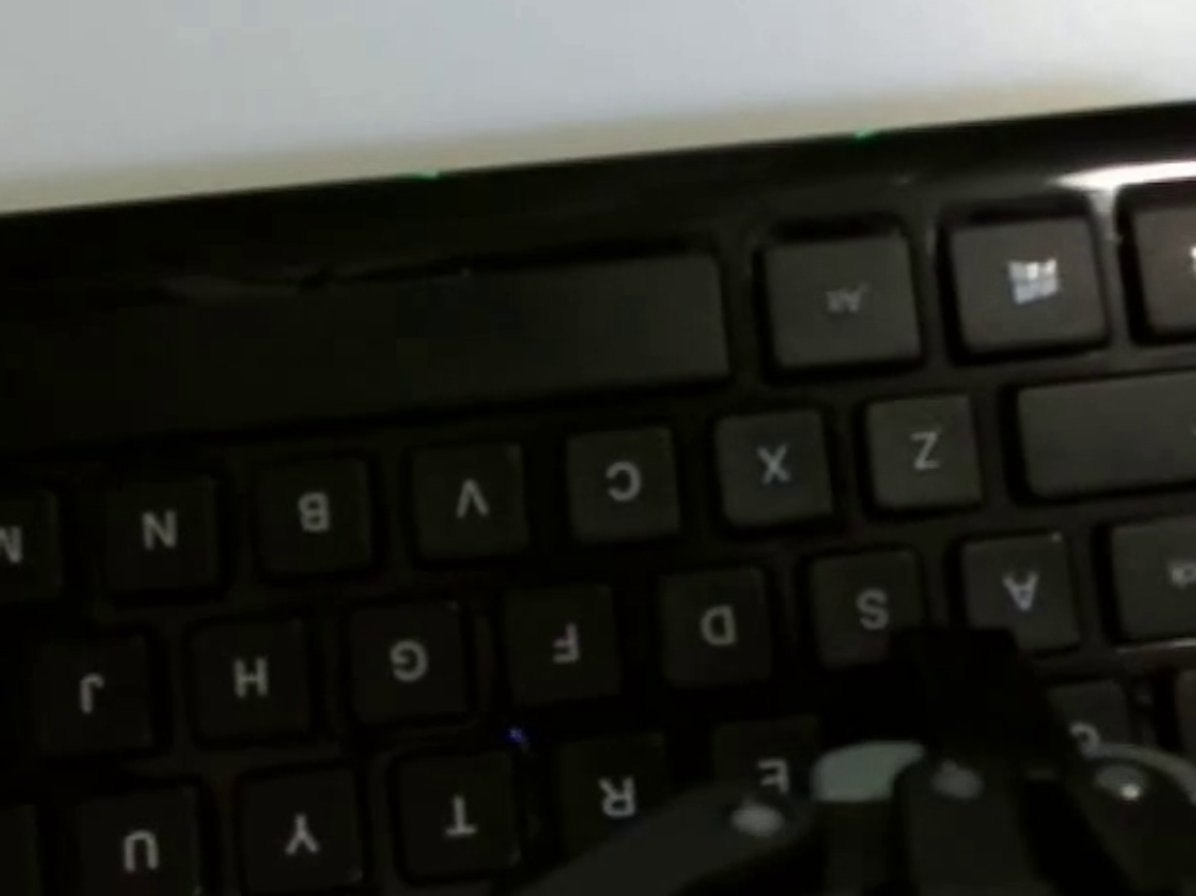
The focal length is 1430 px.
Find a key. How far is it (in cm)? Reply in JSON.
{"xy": [1018, 589], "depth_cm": 17.6}
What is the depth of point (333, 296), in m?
0.18
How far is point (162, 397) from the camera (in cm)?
17.6
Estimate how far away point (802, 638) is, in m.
0.18
